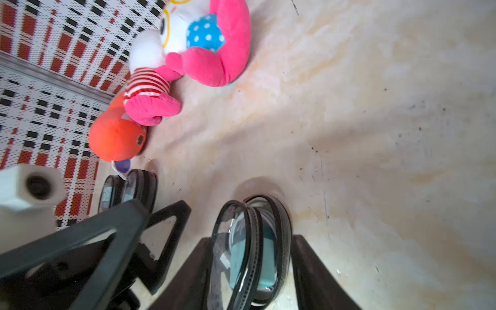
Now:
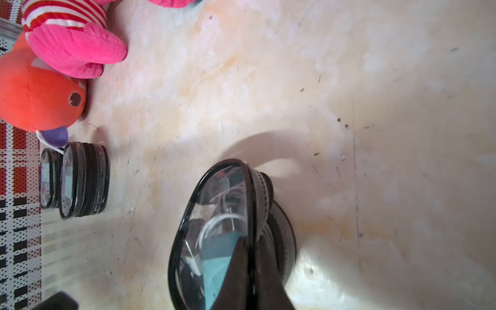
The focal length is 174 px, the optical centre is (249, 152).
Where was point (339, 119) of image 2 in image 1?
[312, 148]
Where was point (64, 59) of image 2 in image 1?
[143, 114]
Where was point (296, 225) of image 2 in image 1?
[290, 215]
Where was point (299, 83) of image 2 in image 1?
[290, 128]
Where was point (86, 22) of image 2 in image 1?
[161, 93]
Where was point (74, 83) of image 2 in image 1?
[141, 129]
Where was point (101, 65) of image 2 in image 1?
[161, 117]
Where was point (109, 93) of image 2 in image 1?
[164, 135]
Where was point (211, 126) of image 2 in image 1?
[236, 155]
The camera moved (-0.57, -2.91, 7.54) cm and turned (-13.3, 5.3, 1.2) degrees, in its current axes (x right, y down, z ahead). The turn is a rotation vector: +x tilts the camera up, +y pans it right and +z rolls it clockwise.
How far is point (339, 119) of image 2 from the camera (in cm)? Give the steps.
Same point in image 1: (312, 148)
Lens distortion: small
With the camera's turn undone = (312, 148) rotated by (13.3, -5.3, -1.2) degrees = (296, 106)
Disparity in x = 296 - 339 = -43 px
Pixels from centre = 296 - 249 = 47 px
Depth = (focal length * move right - pixels from centre * move ahead) / disparity = (174 * (-0.57) - 47 * 7.54) / (-43) = (-99.18 - 354.38) / (-43) = -453.56 / (-43) = 10.5 cm
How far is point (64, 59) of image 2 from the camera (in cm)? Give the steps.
Same point in image 1: (143, 114)
Lens distortion: small, but non-square pixels can throw off triangulation
Depth ≈ 22.1 cm
